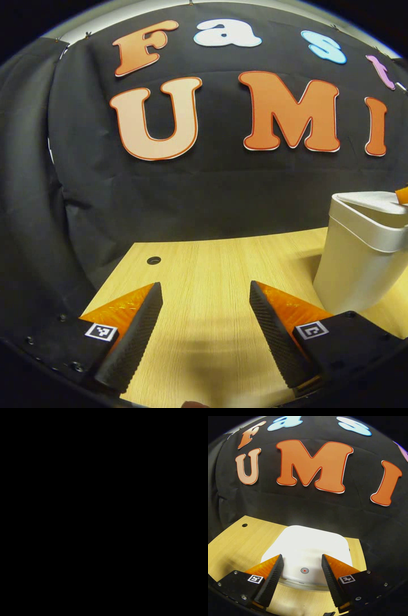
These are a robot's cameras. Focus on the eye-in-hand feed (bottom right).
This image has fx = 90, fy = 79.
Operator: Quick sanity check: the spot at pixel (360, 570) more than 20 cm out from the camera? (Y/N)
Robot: Y
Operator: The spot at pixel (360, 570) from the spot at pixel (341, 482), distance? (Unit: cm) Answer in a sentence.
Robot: As the crow flies, the spot at pixel (360, 570) to the spot at pixel (341, 482) is 54.6 cm.
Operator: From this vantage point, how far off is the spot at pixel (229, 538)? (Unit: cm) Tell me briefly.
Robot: The spot at pixel (229, 538) sits 44.6 cm from the camera.
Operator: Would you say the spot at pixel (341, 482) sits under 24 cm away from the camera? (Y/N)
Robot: N
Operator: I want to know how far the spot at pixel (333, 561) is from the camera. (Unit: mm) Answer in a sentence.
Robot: Relative to the camera, the spot at pixel (333, 561) sits at a depth of 115 mm.
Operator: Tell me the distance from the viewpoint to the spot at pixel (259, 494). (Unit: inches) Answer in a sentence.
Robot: Seen from the camera, the spot at pixel (259, 494) lies at a depth of 20.5 in.
